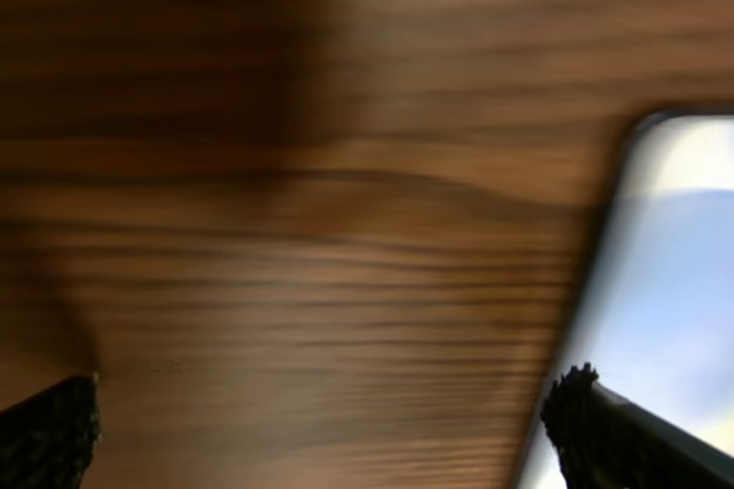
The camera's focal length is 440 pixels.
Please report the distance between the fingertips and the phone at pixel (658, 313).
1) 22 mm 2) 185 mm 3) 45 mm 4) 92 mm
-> 4
